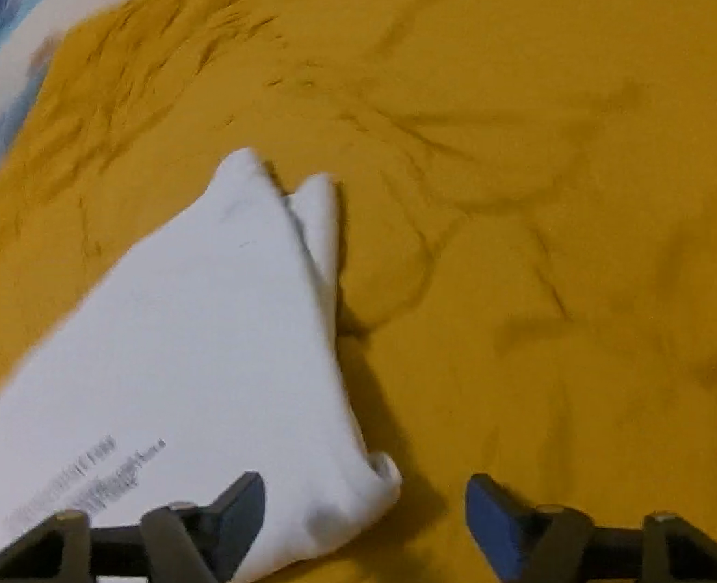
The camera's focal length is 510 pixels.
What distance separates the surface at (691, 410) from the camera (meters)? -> Somewhere near 0.133 metres.
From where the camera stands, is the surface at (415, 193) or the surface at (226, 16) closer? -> It's the surface at (415, 193).
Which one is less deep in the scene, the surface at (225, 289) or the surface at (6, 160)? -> The surface at (225, 289) is the nearer one.
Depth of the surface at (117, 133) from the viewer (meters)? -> I'd say 0.851 metres.
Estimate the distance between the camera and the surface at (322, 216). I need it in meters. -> Its depth is about 0.271 metres.
